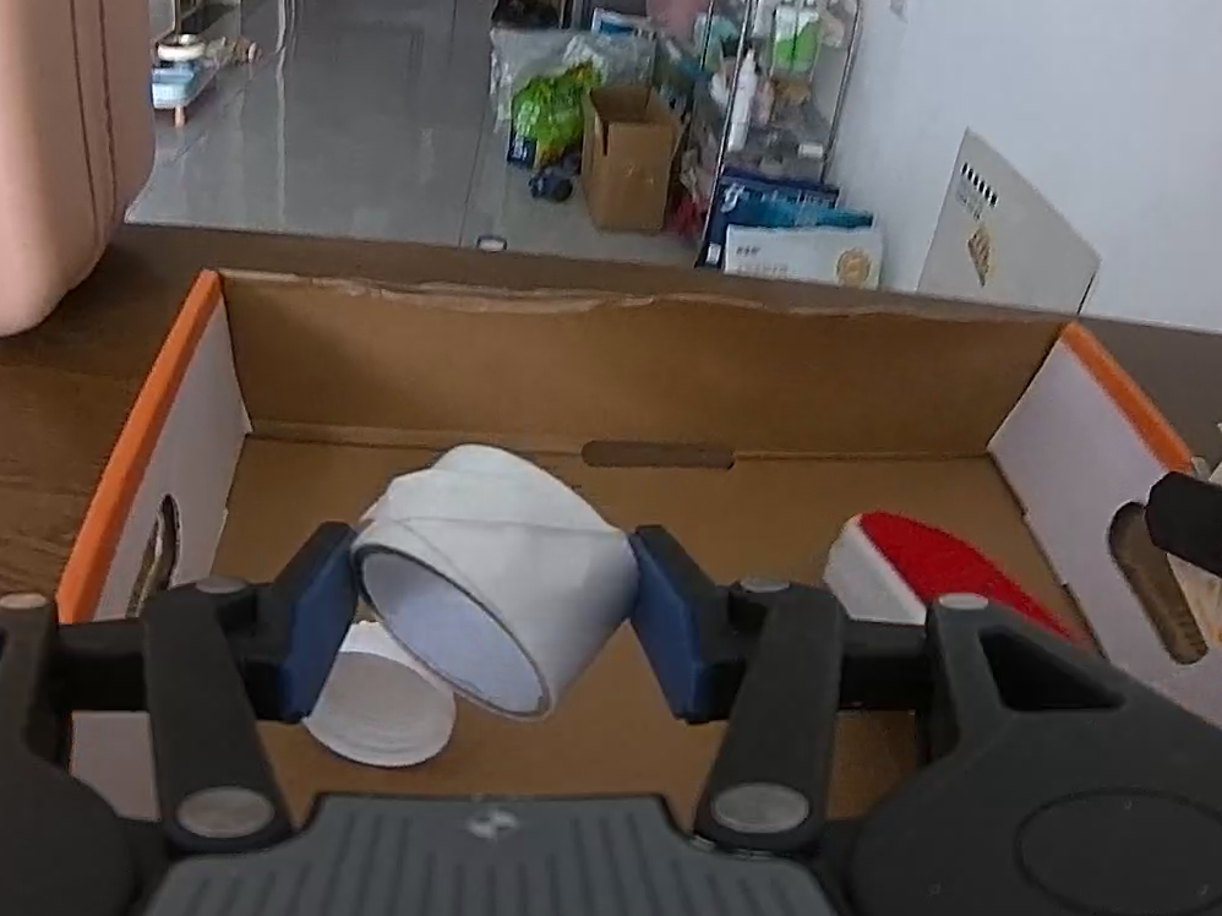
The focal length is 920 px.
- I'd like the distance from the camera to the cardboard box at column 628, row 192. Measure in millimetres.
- 2152 millimetres
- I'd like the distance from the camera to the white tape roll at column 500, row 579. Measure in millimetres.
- 128 millimetres
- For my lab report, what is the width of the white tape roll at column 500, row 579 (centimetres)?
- 4 centimetres
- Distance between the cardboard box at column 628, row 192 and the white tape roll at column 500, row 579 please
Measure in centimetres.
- 208 centimetres
